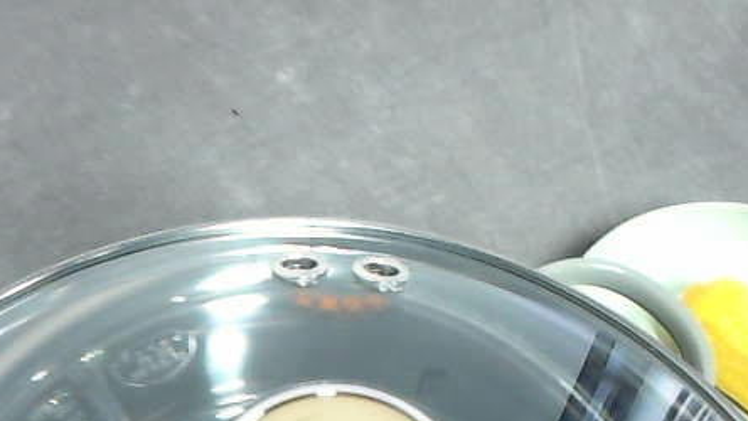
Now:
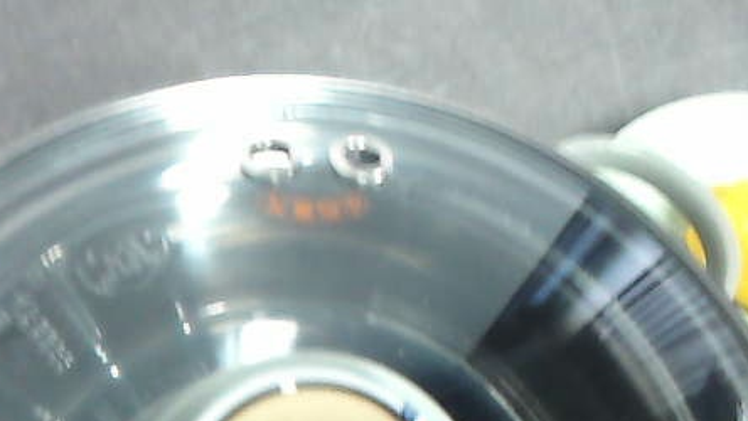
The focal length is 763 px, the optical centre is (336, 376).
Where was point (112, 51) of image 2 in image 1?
[138, 163]
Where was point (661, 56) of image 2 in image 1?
[641, 168]
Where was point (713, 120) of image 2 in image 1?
[691, 226]
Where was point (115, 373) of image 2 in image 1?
out of view
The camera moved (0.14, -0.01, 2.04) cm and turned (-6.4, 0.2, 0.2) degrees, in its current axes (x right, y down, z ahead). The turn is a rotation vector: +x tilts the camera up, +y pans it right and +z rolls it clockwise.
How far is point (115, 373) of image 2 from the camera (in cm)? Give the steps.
In image 1: out of view, so can't triangulate
Depth ≈ 23.9 cm
